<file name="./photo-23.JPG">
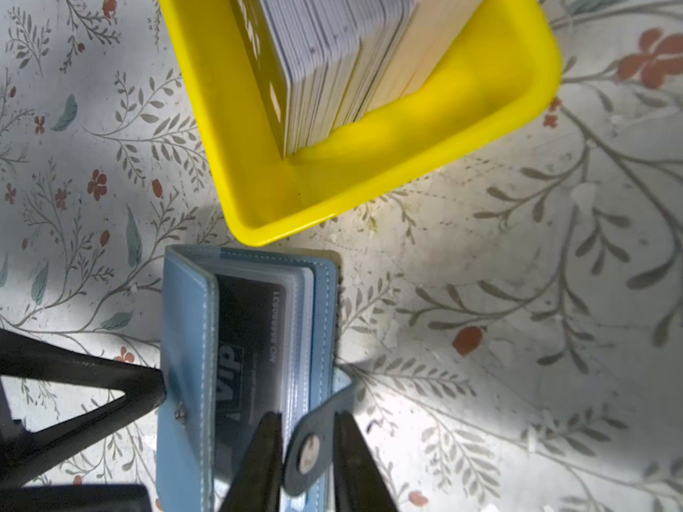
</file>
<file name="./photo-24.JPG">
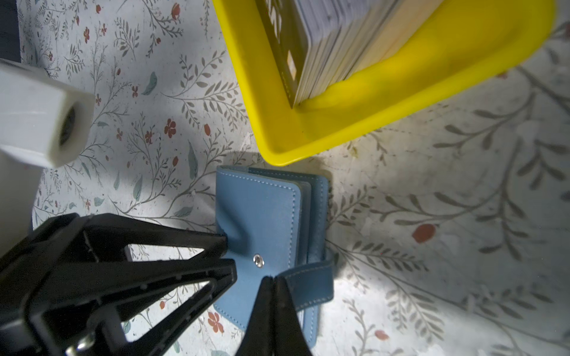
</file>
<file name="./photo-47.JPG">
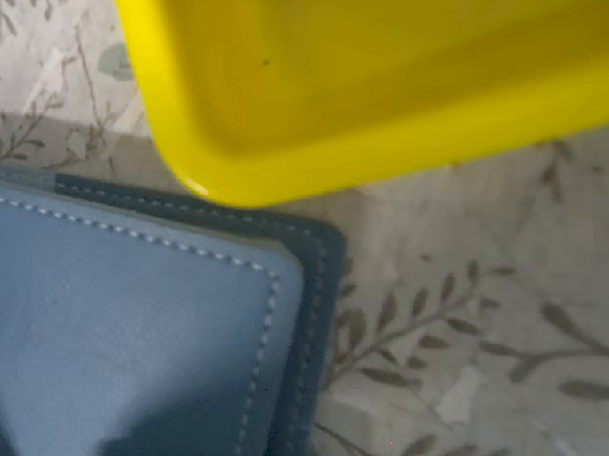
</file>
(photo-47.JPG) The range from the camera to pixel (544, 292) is 4.1 inches.
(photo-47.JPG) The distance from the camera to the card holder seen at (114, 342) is 3.6 inches.
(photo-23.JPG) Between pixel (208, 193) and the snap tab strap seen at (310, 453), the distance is 4.5 inches.
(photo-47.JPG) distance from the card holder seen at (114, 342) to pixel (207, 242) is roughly 0.9 inches
